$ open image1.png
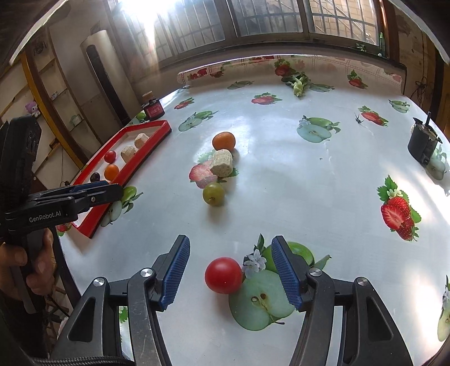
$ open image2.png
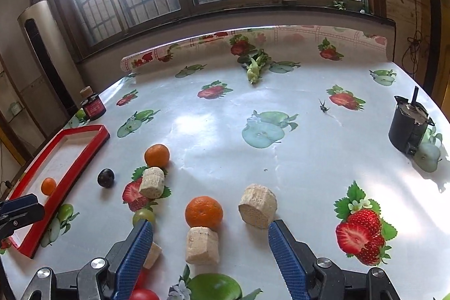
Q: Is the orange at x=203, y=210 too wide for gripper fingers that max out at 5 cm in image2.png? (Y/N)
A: N
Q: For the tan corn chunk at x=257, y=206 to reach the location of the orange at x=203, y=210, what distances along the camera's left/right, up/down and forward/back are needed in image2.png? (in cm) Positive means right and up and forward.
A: [-4.8, -0.6, +1.2]
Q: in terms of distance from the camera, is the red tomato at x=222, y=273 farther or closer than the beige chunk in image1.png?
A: closer
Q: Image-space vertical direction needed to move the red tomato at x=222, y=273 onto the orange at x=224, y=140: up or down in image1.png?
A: up
